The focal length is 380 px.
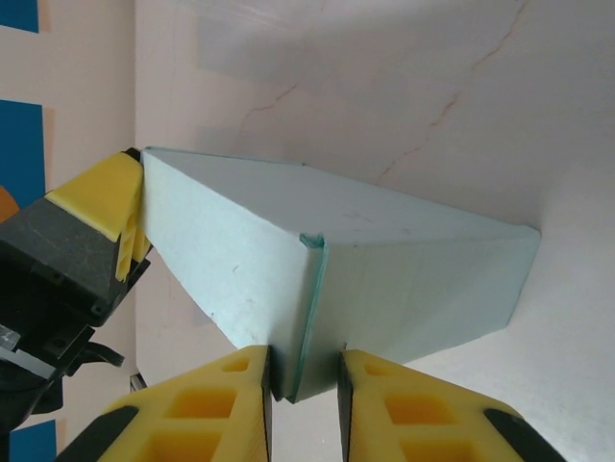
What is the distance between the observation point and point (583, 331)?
12.5cm

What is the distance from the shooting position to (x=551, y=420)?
13.4 centimetres

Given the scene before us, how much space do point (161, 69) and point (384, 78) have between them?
407 mm

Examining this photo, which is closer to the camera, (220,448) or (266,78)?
(220,448)

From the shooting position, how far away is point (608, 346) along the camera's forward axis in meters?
0.12

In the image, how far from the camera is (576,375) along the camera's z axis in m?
0.13

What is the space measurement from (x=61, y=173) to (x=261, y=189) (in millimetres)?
639

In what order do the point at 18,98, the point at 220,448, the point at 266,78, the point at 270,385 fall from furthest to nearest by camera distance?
the point at 18,98, the point at 266,78, the point at 270,385, the point at 220,448

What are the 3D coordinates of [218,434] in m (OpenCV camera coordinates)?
(-0.013, 0.031, 0.057)

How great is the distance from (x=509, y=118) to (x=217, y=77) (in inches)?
11.27

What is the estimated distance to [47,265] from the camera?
0.579 feet

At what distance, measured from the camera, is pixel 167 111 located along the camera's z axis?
485 mm

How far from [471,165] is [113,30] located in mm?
705

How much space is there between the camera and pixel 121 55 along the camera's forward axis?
2.145 ft

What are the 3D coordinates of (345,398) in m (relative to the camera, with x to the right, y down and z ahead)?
(0.009, 0.036, 0.080)

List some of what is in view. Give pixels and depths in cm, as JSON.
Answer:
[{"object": "paper box", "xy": [384, 279], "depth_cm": 8.9}]

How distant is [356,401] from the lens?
6.6cm

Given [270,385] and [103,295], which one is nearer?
[270,385]
